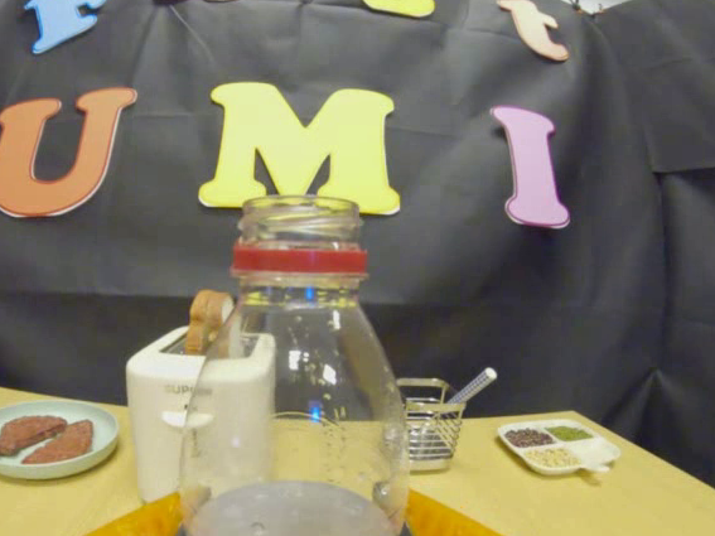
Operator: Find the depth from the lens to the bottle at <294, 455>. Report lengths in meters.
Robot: It's roughly 0.076 m from the lens.
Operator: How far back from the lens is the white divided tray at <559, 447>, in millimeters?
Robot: 453 mm or so.
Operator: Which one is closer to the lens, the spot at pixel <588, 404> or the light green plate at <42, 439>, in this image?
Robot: The light green plate at <42, 439>, I think.
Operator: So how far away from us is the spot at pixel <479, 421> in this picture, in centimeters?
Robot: It's roughly 56.6 cm from the lens.
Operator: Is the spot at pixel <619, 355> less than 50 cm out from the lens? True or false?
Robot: False
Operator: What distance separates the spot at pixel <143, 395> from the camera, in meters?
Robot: Close to 0.255 m.
